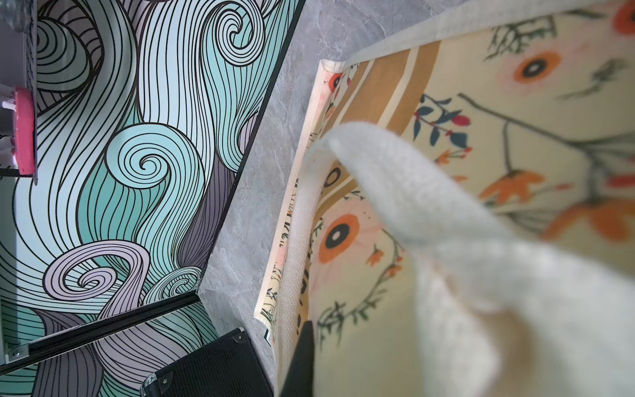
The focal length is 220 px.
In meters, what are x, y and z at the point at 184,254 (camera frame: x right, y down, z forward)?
(-0.368, 0.138, 0.634)

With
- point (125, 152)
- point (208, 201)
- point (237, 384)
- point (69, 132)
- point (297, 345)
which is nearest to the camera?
point (297, 345)

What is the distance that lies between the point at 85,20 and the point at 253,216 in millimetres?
393

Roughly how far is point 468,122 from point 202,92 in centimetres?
47.9

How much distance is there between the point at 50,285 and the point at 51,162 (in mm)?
259

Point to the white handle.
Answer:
(429,223)

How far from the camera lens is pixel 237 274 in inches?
23.34

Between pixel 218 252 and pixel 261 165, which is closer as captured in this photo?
pixel 261 165

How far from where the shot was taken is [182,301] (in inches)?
27.79

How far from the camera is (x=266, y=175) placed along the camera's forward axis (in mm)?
516

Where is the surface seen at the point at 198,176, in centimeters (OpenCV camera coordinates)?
(-27.3, -5.9, 53.0)

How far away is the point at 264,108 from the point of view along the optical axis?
1.720 ft

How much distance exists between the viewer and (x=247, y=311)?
57.0 centimetres

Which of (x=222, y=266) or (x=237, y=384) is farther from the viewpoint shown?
(x=222, y=266)

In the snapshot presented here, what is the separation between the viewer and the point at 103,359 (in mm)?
515

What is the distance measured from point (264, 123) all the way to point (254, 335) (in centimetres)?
48.2

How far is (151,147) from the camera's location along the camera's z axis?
0.43m

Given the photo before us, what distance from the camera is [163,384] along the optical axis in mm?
392
